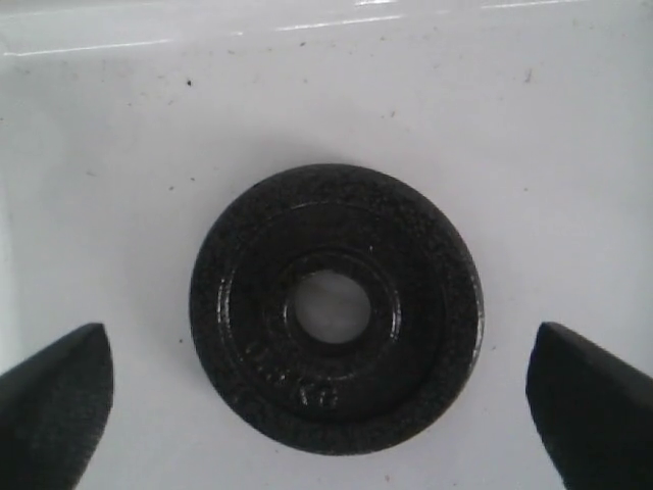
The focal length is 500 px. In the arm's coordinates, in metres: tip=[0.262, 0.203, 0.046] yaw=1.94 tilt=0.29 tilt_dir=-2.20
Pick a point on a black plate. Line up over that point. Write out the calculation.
Black plate: pixel (336, 307)
Spot straight below the gripper: (344, 301)
Error right in the picture ≈ -0.002 m
Error up in the picture ≈ -0.002 m
Picture right, in the arm's axes = (cos(yaw), sin(yaw)) = (cos(1.94), sin(1.94)) = (-0.361, 0.933)
Picture up, in the arm's axes = (-sin(yaw), cos(yaw)) = (-0.933, -0.361)
Move = error right × picture right + error up × picture up = -0.002 × (-0.361, 0.933) + (-0.002) × (-0.933, -0.361) = (0.003, -0.001) m
Target = tip + move = (0.262, 0.203) + (0.003, -0.001) = (0.265, 0.202) m
Length of the move = √(0.003² + (-0.001)²) = 0.003 m
Lined up before moving (within 0.02 m)? 0.003 < 0.02, so yes
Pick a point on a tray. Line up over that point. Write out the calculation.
Tray: pixel (510, 102)
Spot straight below the gripper: (344, 301)
Error right in the picture ≈ 0.050 m
Error up in the picture ≈ 0.065 m
Picture right, in the arm's axes = (cos(yaw), sin(yaw)) = (cos(1.94), sin(1.94)) = (-0.361, 0.933)
Picture up, in the arm's axes = (-sin(yaw), cos(yaw)) = (-0.933, -0.361)
Move = error right × picture right + error up × picture up = 0.050 × (-0.361, 0.933) + 0.065 × (-0.933, -0.361) = (-0.079, 0.023) m
Target = tip + move = (0.262, 0.203) + (-0.079, 0.023) = (0.183, 0.226) m
Length of the move = √((-0.079)² + 0.023²) = 0.082 m
Lined up before moving (within 0.02 m)? 0.082 ≥ 0.02, so no
